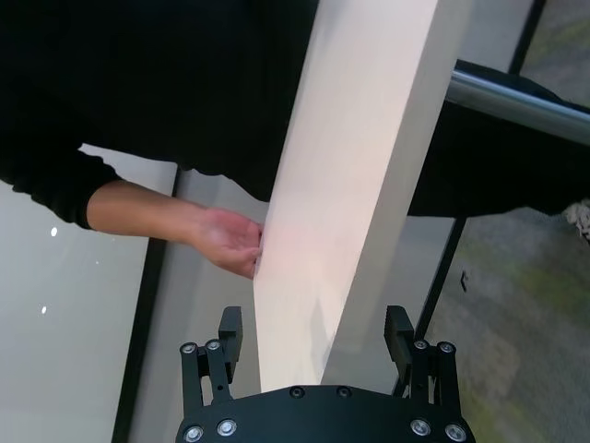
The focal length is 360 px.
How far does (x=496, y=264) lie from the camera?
44.32 inches

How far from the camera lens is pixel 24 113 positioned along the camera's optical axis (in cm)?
47.3

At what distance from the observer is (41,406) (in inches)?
47.47

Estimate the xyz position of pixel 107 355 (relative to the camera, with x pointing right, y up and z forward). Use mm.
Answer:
(-617, -438, 1207)

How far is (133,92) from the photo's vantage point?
18.77 inches

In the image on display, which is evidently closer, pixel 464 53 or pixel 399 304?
pixel 464 53

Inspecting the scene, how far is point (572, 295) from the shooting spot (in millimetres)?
874

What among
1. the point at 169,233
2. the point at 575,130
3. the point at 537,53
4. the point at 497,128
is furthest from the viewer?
the point at 537,53

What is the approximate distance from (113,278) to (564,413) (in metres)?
1.269

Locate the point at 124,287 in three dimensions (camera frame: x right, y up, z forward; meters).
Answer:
(-0.536, -0.201, 1.162)

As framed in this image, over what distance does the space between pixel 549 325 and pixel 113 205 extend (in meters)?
1.040

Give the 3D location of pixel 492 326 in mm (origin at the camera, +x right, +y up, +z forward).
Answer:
(614, -306, 1090)

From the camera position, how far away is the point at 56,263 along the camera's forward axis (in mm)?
1102

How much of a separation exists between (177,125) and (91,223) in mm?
197

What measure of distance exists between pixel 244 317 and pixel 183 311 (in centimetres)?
20.9

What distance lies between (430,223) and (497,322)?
40.0cm

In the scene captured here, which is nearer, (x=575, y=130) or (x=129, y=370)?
(x=575, y=130)

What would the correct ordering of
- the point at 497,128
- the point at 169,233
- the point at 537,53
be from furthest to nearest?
1. the point at 537,53
2. the point at 497,128
3. the point at 169,233

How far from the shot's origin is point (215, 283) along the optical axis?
4.006 feet

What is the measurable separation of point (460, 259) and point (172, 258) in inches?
39.25

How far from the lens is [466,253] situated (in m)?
1.270

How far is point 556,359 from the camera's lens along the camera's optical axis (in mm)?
880
